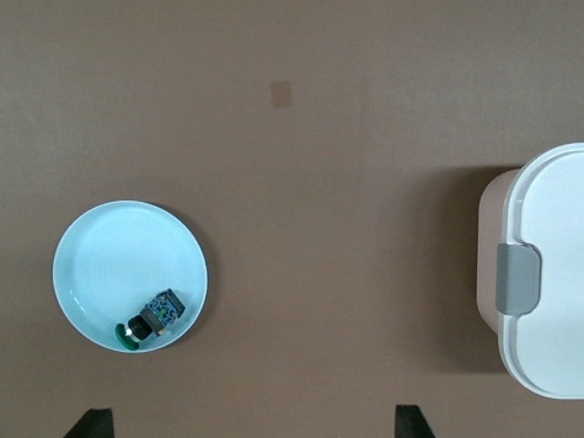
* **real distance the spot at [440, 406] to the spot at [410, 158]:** 31.5 cm.
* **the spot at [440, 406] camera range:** 59.6 cm.
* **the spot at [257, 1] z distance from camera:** 55.4 cm.
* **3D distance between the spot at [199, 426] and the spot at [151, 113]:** 39.6 cm.
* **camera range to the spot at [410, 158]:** 56.8 cm.
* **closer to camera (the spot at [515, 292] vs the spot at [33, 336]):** The spot at [515, 292].
